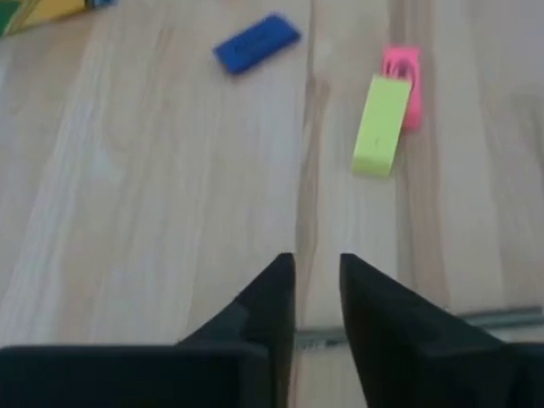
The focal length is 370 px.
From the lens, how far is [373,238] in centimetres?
16.6

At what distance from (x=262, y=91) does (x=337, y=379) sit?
0.482ft

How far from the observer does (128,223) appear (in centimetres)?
18.2

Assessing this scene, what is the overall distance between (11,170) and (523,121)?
26.7cm

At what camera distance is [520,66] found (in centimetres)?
18.9

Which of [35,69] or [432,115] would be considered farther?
[35,69]

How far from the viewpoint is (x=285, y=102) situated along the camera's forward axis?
19.7cm

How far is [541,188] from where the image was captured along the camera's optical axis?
0.165 meters

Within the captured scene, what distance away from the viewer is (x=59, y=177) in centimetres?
19.6

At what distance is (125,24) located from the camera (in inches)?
9.04

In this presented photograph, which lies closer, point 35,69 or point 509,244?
point 509,244

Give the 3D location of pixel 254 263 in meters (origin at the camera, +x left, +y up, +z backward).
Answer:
(0.008, -0.027, -0.168)

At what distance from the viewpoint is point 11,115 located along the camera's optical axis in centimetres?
21.4

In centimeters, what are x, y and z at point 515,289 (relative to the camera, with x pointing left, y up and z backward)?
(-10.4, -3.7, -15.1)

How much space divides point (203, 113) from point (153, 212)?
0.195 feet

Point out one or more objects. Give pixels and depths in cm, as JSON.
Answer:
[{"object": "blue eraser", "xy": [256, 43], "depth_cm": 20.7}, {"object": "pink eraser", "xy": [402, 66], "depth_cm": 19.1}, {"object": "green pencil", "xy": [510, 319], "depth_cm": 14.7}]

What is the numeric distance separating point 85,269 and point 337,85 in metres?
0.157

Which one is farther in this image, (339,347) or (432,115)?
(432,115)
